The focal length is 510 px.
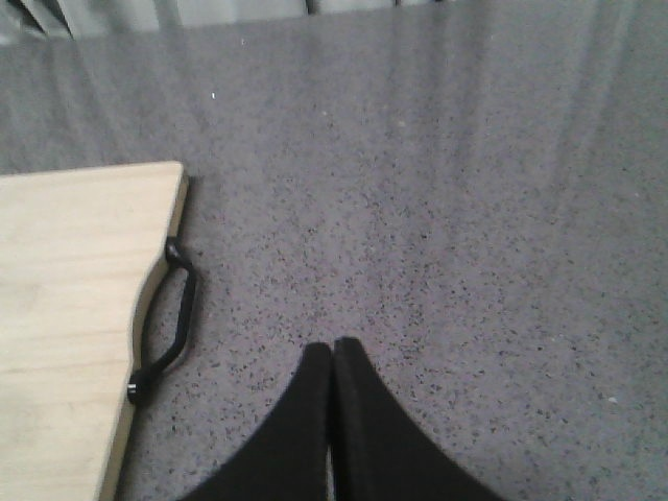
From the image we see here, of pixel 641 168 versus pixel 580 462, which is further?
pixel 641 168

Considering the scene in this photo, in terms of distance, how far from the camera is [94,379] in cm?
24.6

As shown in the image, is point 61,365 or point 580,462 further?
point 61,365

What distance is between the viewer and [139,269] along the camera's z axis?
0.975ft

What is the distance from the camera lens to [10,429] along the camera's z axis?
0.23 meters

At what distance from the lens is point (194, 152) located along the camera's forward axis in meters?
0.41

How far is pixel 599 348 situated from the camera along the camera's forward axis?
0.859 ft

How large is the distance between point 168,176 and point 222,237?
0.07 meters

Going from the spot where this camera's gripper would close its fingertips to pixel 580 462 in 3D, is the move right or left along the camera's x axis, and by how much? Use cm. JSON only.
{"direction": "right", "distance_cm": 10.3}

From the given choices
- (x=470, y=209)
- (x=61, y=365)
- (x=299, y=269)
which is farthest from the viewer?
(x=470, y=209)

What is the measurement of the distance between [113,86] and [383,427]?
20.58 inches

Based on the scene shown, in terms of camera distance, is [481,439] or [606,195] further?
[606,195]

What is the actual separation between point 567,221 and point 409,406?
0.17 metres

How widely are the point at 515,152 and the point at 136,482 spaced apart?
0.33 metres

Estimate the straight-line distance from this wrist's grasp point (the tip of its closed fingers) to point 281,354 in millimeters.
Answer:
158

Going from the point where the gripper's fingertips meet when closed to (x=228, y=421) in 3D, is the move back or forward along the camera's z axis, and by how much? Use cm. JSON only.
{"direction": "forward", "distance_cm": 12.7}

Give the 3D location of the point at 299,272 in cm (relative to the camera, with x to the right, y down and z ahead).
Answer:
(-2.4, 2.0, 31.2)

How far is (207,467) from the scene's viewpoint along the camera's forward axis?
22.8 centimetres

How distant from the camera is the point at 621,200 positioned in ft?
1.12

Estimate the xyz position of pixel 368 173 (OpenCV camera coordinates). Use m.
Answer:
(0.023, -0.049, 0.381)

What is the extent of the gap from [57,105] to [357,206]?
0.32 meters

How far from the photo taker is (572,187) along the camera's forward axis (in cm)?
35.5

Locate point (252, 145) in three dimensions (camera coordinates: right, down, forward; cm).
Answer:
(-7.0, -7.7, 41.8)

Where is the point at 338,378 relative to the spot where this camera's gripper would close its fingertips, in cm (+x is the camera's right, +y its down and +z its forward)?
(0.0, -0.6, -2.2)

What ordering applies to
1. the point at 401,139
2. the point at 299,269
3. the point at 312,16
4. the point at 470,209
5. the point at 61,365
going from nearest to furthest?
the point at 61,365, the point at 299,269, the point at 470,209, the point at 401,139, the point at 312,16

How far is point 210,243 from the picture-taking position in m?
0.34

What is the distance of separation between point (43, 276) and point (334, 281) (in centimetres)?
16.9
